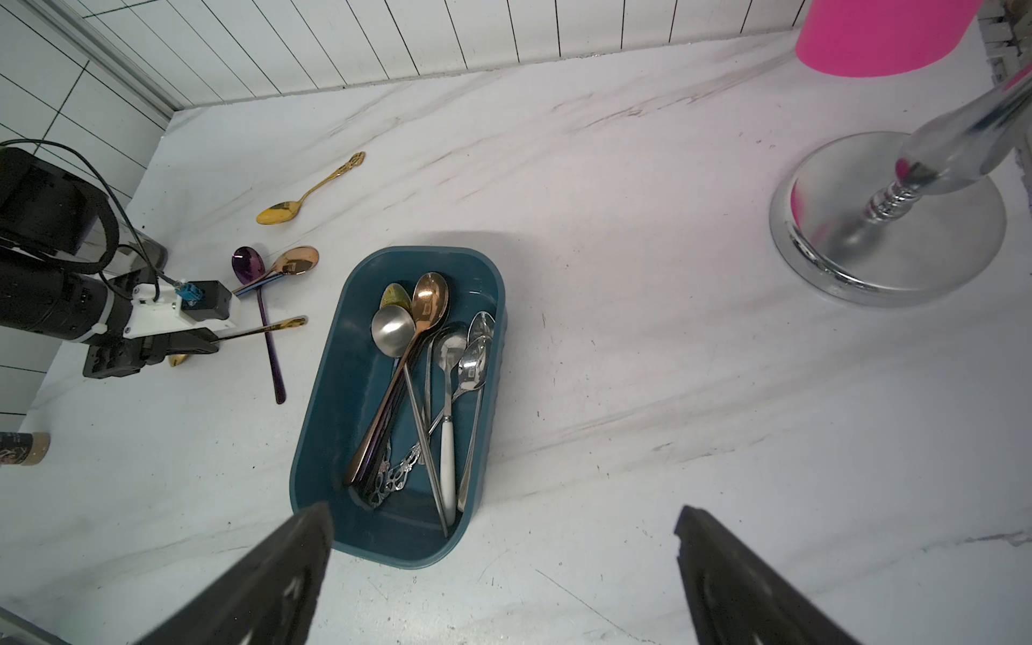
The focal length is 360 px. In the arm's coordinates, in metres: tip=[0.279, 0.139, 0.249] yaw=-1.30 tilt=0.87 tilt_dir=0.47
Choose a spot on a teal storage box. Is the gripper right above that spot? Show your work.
Teal storage box: at (334, 403)
Spot straight below the gripper: (565, 495)
Gap right in the image ~ -0.210 m
Gap up in the image ~ 0.072 m
Image right, in the arm's axes = (cos(yaw), sin(yaw)) = (cos(-1.30), sin(-1.30)) = (0.267, -0.964)
Image up, in the arm's axes = (-sin(yaw), cos(yaw)) = (0.964, 0.267)
Move = gap right * image right + gap up * image up = -0.210 * (0.267, -0.964) + 0.072 * (0.964, 0.267) = (0.013, 0.222) m
Goal = tip + move = (0.279, 0.139) + (0.013, 0.222) = (0.292, 0.361) m
Length of the move = sqrt(0.013**2 + 0.222**2) = 0.222 m
Lined up (within 0.02 m)? 0.222 >= 0.02, so no
